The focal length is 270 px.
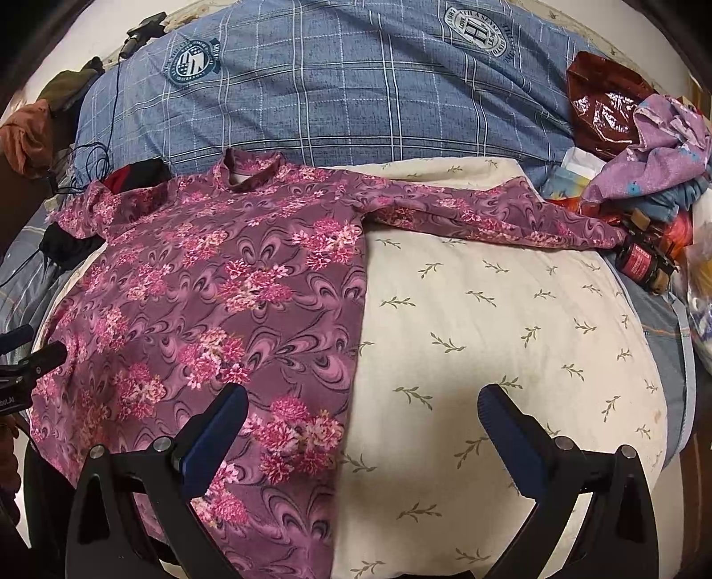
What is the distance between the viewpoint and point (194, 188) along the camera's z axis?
0.408 metres

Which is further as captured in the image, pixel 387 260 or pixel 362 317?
pixel 387 260

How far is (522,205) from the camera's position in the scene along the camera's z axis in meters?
0.264

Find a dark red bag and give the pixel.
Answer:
(601, 103)

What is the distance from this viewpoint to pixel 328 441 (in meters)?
0.147

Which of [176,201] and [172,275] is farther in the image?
[176,201]

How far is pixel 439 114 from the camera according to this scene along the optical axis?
14.39 inches

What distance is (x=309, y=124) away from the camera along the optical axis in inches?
15.26

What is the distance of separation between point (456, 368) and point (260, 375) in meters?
0.135

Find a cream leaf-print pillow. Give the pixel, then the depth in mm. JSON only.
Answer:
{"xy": [490, 321], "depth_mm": 198}

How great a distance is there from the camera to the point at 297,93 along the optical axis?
1.178 feet

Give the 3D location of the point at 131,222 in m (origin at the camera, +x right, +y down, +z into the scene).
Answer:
(-0.412, -0.148, 0.348)

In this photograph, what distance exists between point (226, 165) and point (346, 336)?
0.405 metres

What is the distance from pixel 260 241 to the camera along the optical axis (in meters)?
0.247

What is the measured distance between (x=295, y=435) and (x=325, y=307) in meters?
0.097

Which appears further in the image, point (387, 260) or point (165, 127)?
point (165, 127)

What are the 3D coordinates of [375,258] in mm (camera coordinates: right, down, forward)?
(14, -43, 250)

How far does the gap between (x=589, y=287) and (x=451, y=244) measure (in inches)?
6.33

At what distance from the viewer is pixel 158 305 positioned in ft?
0.707
